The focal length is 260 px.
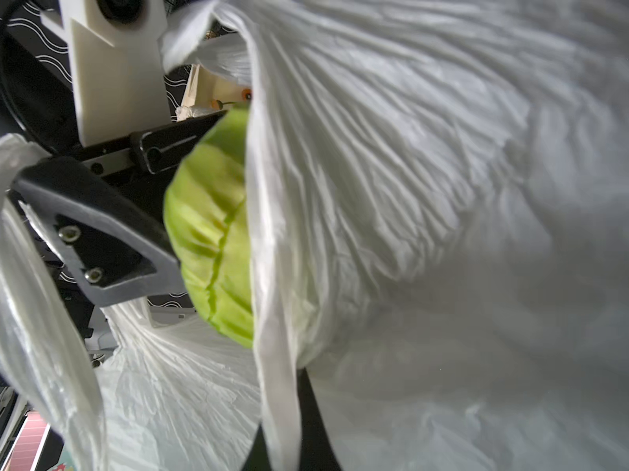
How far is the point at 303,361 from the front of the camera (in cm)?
14.7

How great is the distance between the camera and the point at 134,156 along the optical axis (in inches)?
5.34

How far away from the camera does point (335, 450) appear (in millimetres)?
147

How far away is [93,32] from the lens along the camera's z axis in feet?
0.342

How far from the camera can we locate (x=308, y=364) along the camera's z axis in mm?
155

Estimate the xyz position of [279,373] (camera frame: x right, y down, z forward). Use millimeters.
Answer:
(-12, 40, 83)

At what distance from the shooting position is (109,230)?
0.319ft

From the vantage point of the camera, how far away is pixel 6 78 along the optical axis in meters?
0.134

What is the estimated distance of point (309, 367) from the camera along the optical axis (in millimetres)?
156

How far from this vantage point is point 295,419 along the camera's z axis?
6.9cm

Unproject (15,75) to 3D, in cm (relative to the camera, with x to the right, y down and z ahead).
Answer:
(-18.0, -9.1, 13.9)

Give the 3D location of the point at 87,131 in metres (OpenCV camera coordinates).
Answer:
(-0.120, -0.051, 0.127)
